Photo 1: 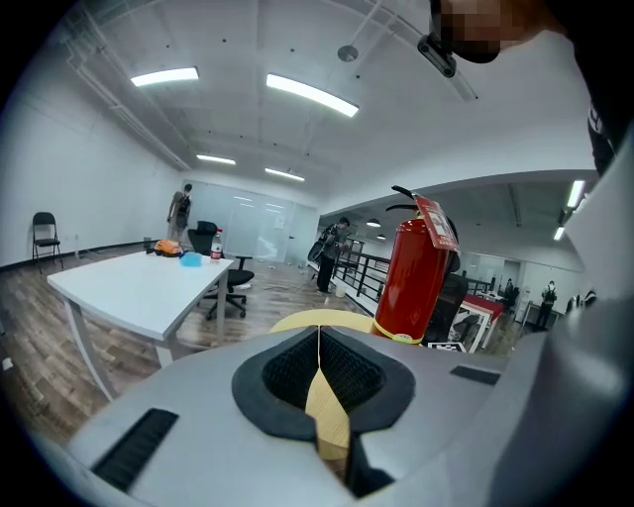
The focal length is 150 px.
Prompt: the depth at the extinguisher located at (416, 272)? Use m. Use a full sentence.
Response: In camera coordinates, the extinguisher located at (416, 272) has a depth of 0.28 m.

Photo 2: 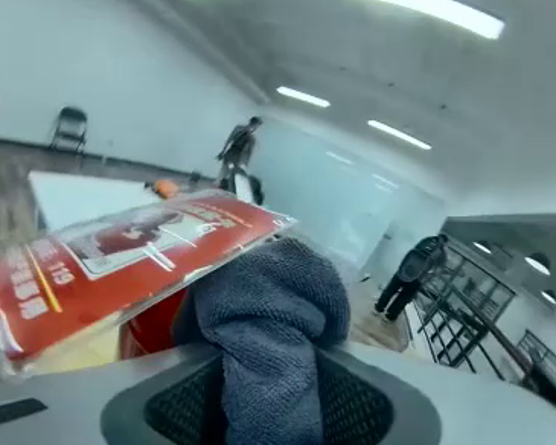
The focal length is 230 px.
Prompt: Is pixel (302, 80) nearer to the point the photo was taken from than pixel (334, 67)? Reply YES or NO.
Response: NO

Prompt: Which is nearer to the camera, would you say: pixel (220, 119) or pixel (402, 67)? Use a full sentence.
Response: Checking pixel (220, 119) against pixel (402, 67), the one with less depth is pixel (402, 67).

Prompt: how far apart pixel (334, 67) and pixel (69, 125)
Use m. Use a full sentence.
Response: The segment joining pixel (334, 67) and pixel (69, 125) has a length of 5.27 m.

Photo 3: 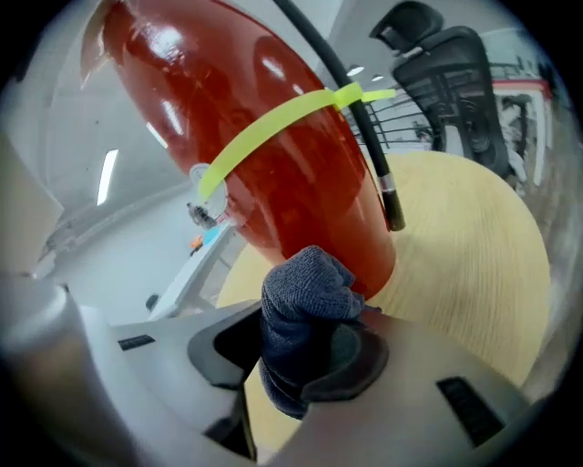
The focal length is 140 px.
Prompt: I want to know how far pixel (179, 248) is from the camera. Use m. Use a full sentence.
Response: The distance between the camera and pixel (179, 248) comes out to 3.82 m.

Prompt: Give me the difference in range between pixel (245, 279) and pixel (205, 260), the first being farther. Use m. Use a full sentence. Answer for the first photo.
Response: How much farther pixel (245, 279) is than pixel (205, 260) from the camera: 0.78 m.

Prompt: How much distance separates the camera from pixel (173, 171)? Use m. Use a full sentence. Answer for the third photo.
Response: The estimated depth of pixel (173, 171) from the camera is 4.23 m.

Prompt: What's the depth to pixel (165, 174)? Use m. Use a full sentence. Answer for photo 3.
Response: From where the picture was taken, pixel (165, 174) is about 3.82 m away.

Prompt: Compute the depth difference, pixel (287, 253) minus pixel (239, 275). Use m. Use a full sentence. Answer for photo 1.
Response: Along the depth axis, pixel (287, 253) lies beyond pixel (239, 275) by 3.94 m.

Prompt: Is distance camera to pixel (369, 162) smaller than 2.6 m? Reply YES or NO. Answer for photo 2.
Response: NO

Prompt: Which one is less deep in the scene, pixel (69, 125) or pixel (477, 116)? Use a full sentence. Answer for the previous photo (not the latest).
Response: In the comparison between pixel (69, 125) and pixel (477, 116), the closer to the camera is pixel (69, 125).

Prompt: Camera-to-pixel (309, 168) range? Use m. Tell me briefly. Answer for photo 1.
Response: The distance from the camera to pixel (309, 168) is 4.94 m.

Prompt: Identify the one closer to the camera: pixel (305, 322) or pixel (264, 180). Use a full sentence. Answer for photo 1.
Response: Comparing pixel (305, 322) and pixel (264, 180), the smaller distance from the camera belongs to pixel (305, 322).

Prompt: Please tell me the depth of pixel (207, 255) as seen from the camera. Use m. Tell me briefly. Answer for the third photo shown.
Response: Looking through the camera, pixel (207, 255) is about 0.63 m away.

